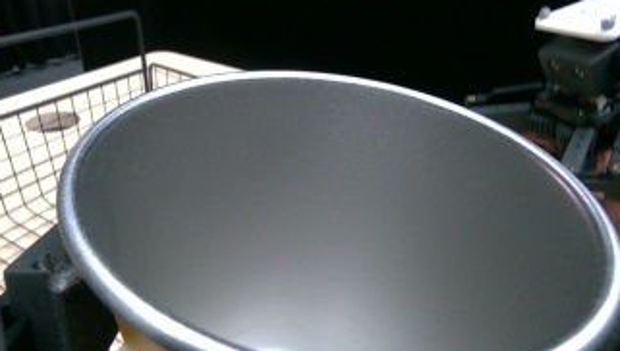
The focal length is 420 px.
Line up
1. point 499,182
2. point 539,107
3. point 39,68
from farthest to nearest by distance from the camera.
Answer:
point 39,68 > point 539,107 > point 499,182

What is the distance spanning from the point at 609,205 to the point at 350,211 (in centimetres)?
29.4

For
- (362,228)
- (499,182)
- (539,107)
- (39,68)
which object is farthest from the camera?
(39,68)

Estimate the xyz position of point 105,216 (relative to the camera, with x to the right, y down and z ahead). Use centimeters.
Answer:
(-3.3, 0.7, 6.4)

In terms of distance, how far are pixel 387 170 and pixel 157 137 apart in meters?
0.051

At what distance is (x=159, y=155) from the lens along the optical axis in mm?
80

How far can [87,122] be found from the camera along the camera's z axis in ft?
1.313

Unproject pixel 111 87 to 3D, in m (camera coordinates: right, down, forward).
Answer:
(-0.238, -0.105, 0.479)

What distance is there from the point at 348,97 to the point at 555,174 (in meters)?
0.043

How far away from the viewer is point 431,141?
9.0 cm

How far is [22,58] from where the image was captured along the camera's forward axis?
83.46 inches

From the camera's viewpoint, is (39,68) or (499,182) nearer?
(499,182)

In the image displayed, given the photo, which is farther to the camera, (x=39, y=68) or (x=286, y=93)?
(x=39, y=68)

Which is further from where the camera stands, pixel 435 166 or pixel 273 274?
pixel 273 274

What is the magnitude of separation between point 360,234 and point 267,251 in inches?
0.97

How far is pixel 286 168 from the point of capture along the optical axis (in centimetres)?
10.0

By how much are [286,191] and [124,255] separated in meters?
0.042

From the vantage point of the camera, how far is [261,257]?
11.0 cm

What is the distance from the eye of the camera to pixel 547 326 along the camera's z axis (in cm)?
6.5

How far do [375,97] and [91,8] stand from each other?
1547mm

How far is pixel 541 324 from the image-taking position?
67 mm

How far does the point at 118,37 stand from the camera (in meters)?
1.434

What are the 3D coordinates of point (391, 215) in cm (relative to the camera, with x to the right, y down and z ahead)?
(1.9, 0.9, 10.0)
